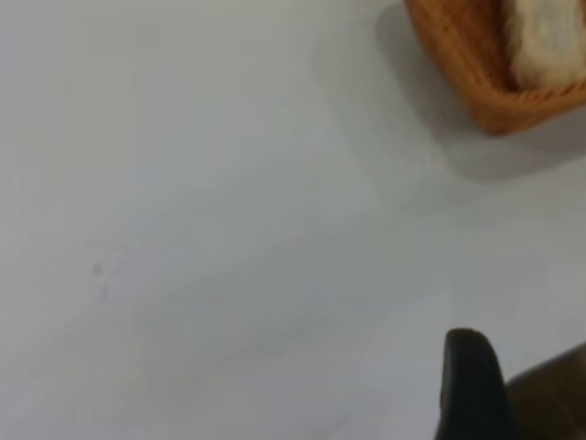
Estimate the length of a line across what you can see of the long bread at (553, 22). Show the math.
Physical size: about 6.1 cm
Opposite edges: (504, 25), (584, 21)
Size in the image = sqrt((584 - 504)^2 + (25 - 21)^2) = 80 px
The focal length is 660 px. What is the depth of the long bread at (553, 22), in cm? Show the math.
Distance from the camera = focal length * physical size / size in the image = 660 * 6.1 / 80 = 50.3 cm
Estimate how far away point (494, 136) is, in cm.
53.6
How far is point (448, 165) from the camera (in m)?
0.53
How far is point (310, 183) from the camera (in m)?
0.52
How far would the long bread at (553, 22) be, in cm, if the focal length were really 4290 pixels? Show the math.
Distance from the camera = focal length * physical size / size in the image = 4290 * 6.1 / 80 = 327.1 cm
